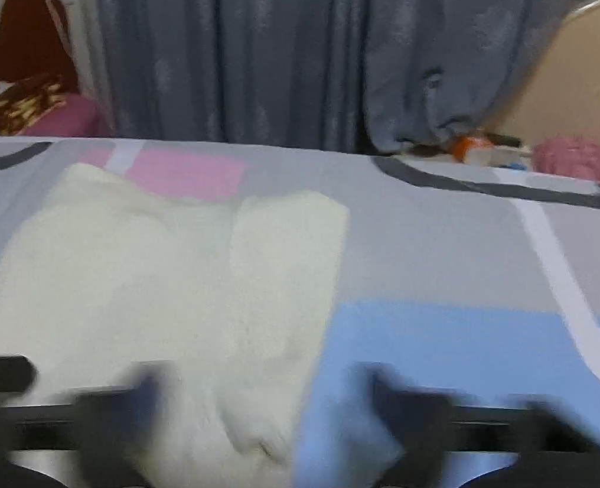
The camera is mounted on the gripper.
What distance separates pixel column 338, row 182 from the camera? ~29.8 cm
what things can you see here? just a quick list cream cloth, patterned bedsheet, curtains, blurry dark gripper parts
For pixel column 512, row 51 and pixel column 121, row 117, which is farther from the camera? pixel column 121, row 117
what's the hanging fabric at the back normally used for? blocking light or giving privacy
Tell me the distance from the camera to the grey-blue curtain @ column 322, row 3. ~98.6 cm
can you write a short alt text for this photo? a crumpled piece of fabric lies on a colorful bedsheet, with curtains hanging behind.
